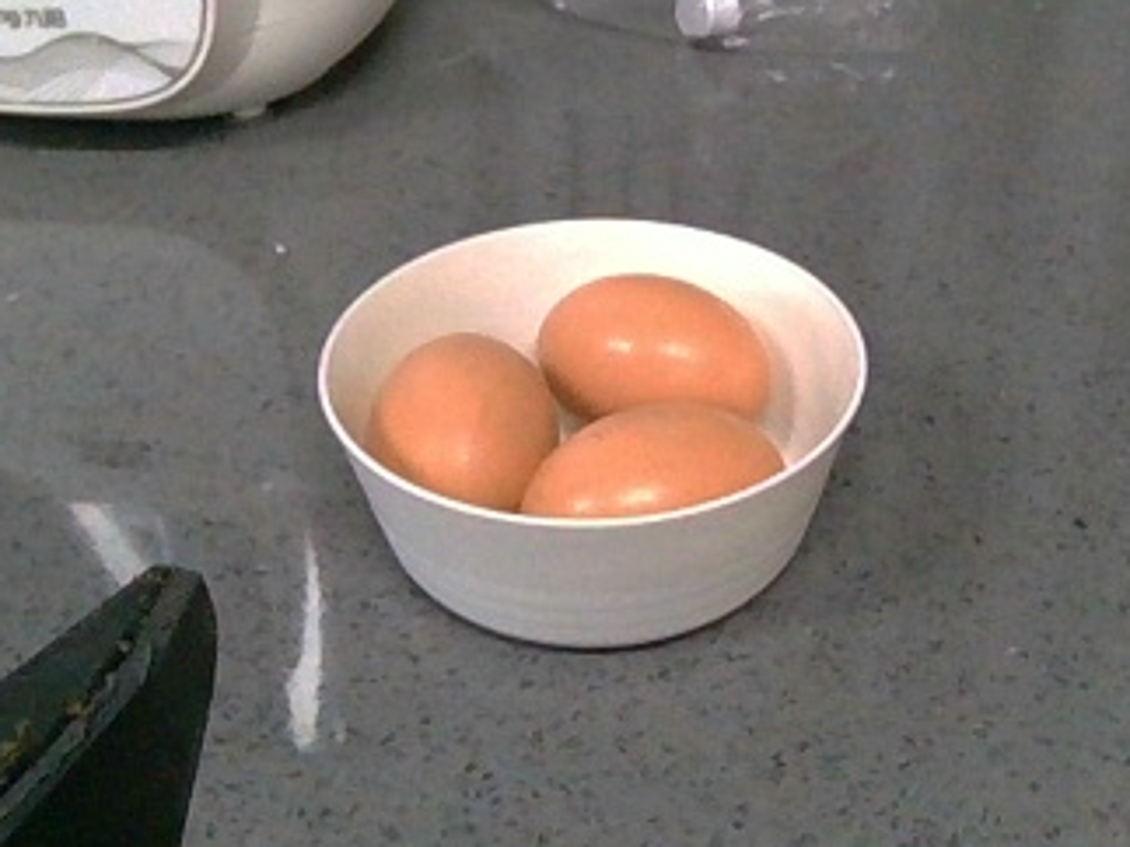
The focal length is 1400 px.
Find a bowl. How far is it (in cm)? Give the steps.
Location: (523, 575)
Edges: (334, 432), (844, 432)
Span in pixels = 844 - 334 = 510 px
Physical span ≈ 10.8 cm
Distance = focal length × physical span / span in pixels = 1400 × 10.8 / 510 = 29.6 cm
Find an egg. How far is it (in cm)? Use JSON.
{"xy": [463, 425], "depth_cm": 29.2}
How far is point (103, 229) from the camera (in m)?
0.46
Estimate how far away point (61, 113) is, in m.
0.48
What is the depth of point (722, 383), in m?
0.32
